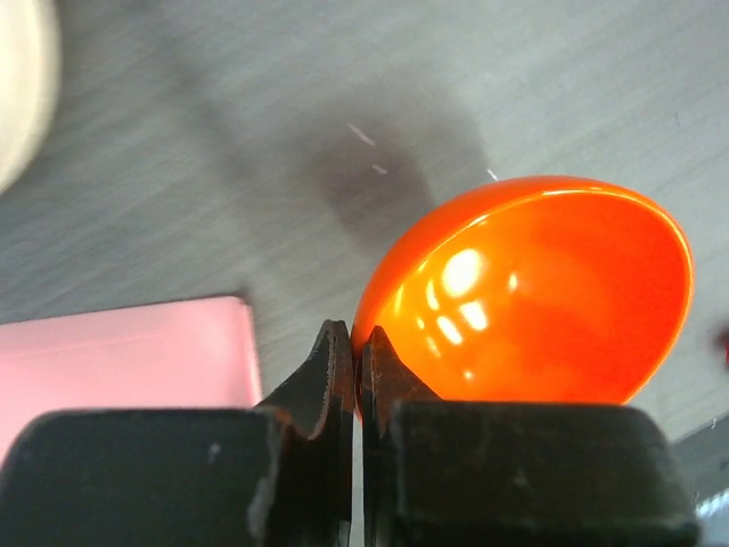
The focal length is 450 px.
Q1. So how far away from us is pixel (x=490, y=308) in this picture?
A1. 7.0 in

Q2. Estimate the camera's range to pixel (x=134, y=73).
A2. 6.4 in

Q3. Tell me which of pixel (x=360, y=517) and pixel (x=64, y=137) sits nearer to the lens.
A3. pixel (x=64, y=137)

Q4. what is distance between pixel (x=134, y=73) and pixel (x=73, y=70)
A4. 0.8 in

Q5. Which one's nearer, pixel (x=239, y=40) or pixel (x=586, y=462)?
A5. pixel (x=586, y=462)

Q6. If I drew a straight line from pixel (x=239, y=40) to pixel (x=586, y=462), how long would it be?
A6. 7.0 in

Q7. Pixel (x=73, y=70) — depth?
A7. 6.2 in

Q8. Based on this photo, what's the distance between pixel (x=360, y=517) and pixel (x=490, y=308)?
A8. 8.2 in

